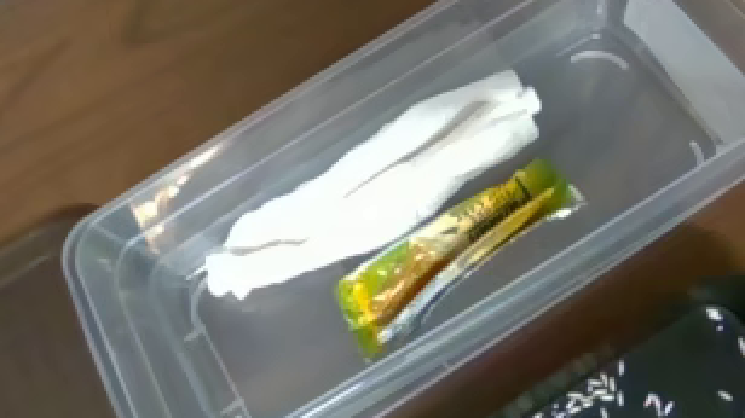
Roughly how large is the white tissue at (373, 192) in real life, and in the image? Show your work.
Real size ≈ 19.7 cm
Opposite edges: (218, 293), (530, 91)
Size in the image = √((530 − 218)² + (293 − 91)²) = 372 px
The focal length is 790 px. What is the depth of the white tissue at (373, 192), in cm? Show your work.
Distance = focal length × real size / size in the image = 790 × 19.7 / 372 = 41.8 cm
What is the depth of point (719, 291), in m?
0.39
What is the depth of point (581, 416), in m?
0.38
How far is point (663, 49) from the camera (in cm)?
40.7
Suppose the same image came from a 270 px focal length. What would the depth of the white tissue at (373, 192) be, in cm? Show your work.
Distance = focal length × real size / size in the image = 270 × 19.7 / 372 = 14.3 cm
